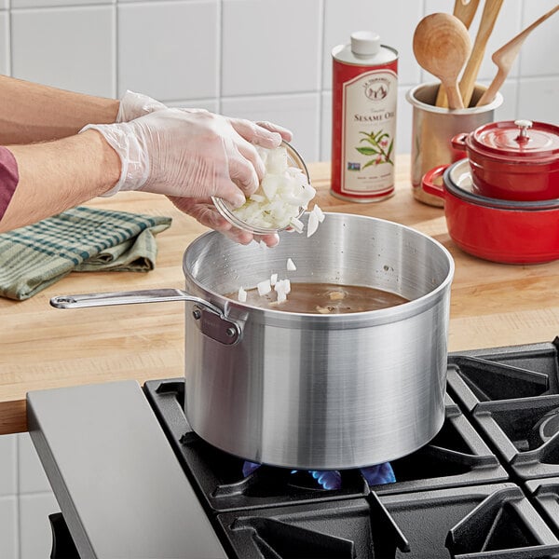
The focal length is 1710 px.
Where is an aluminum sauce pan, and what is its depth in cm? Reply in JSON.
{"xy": [321, 353], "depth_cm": 155.4}
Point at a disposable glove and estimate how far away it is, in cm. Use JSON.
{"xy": [188, 154], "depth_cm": 175.7}
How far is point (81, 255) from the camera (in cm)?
211.6
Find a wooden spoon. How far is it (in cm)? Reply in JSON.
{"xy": [443, 51], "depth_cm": 219.9}
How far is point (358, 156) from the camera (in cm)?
232.0
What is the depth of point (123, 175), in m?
1.74
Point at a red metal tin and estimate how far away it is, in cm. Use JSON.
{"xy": [364, 119], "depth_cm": 228.6}
